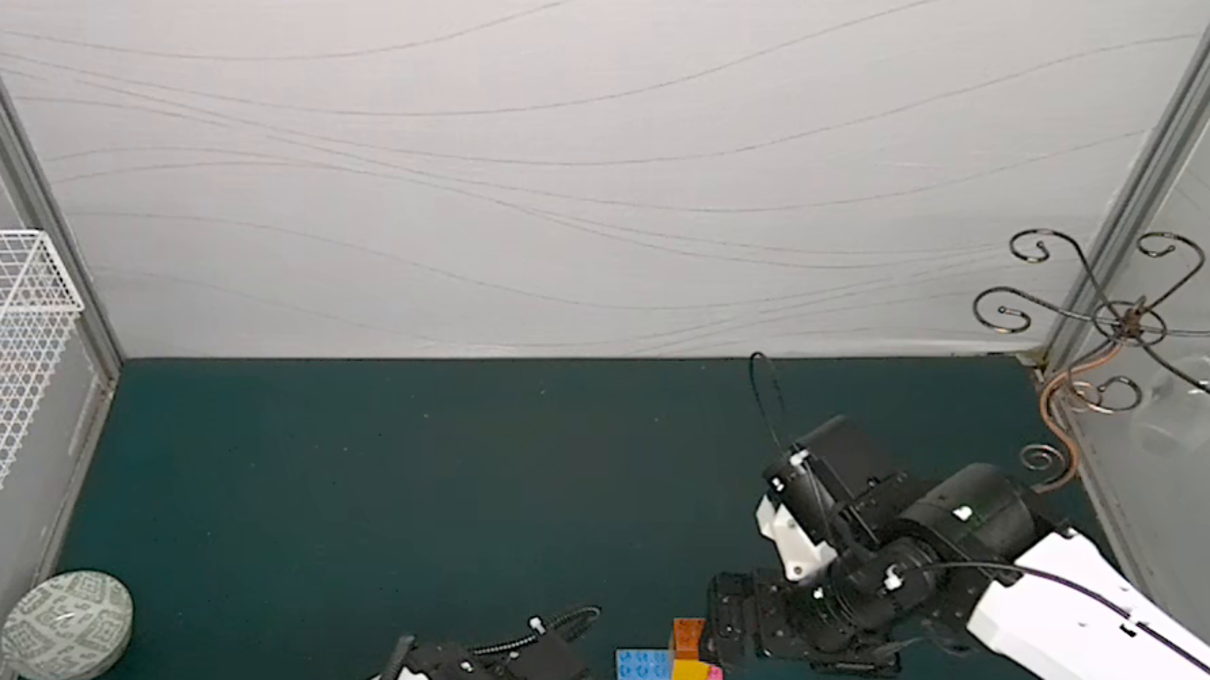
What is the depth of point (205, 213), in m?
1.09
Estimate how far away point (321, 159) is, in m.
1.07
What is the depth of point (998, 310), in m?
0.82
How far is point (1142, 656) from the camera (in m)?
0.47
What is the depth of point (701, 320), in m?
1.23
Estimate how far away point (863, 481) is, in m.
0.59
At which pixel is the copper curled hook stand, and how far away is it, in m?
(1149, 315), 0.829 m
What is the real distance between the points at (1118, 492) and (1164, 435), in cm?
24.8
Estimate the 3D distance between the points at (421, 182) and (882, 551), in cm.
70.7
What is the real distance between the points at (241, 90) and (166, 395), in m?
0.40
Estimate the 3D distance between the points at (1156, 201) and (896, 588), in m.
0.78
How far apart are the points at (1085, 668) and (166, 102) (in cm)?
94.3
